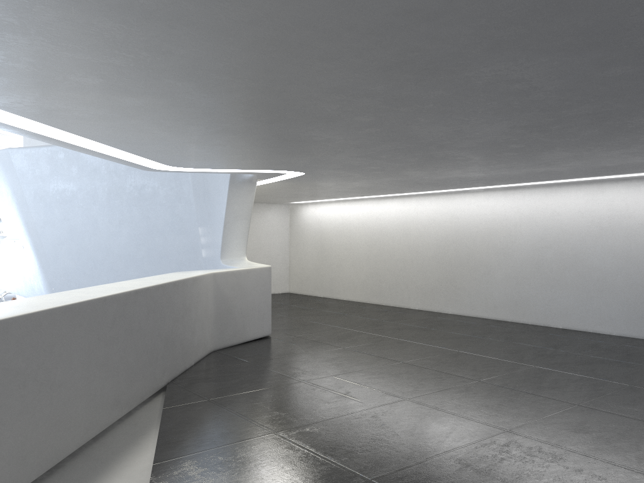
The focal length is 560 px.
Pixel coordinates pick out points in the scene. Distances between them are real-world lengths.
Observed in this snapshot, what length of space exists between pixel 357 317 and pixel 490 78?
40.0 ft

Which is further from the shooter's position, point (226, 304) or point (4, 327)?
point (226, 304)

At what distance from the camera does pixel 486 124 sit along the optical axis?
7.43 meters

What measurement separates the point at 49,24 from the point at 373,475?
4.88 meters

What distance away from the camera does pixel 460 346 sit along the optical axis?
1234cm

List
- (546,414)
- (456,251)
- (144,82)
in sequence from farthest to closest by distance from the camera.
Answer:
(456,251) > (546,414) > (144,82)

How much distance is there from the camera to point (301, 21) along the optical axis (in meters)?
3.77

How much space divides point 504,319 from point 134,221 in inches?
475

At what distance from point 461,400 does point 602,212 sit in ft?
27.2

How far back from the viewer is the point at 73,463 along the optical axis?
20.4 feet

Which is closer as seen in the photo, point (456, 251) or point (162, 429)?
point (162, 429)

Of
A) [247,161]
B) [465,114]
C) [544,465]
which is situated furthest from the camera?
[247,161]

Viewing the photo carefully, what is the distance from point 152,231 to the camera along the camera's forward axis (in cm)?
1815

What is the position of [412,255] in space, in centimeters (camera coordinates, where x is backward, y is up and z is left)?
(-1890, -48, -308)

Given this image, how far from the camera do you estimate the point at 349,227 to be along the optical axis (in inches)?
840

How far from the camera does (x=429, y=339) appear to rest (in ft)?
43.2

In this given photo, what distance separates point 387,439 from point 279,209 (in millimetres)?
17934

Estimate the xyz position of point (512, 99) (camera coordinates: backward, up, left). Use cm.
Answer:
(-615, 157, -210)

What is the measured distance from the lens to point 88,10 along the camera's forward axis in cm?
350

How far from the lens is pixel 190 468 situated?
19.1 feet

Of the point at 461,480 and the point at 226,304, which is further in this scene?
the point at 226,304

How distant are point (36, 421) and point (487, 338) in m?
10.3

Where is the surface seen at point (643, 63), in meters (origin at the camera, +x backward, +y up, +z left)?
(-4.94, 1.57, -2.85)
